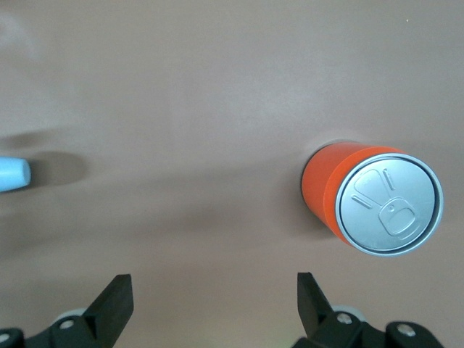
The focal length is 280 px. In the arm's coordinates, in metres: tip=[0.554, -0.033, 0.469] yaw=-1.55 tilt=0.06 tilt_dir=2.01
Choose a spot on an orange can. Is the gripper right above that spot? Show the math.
Orange can: at (377, 199)
Where the gripper would land: (237, 172)
Error right in the picture ≈ 0.220 m
Error up in the picture ≈ -0.018 m
Picture right, in the arm's axes = (cos(yaw), sin(yaw)) = (cos(-1.55), sin(-1.55)) = (0.021, -1.000)
Picture up, in the arm's axes = (-sin(yaw), cos(yaw)) = (1.000, 0.021)
Move = error right × picture right + error up × picture up = 0.220 × (0.021, -1.000) + (-0.018) × (1.000, 0.021) = (-0.013, -0.220) m
New position = tip + move = (0.554, -0.033) + (-0.013, -0.220) = (0.541, -0.253) m
Length of the move = √((-0.013)² + (-0.220)²) = 0.220 m
Lined up (within 0.02 m)? 0.220 ≥ 0.02, so no
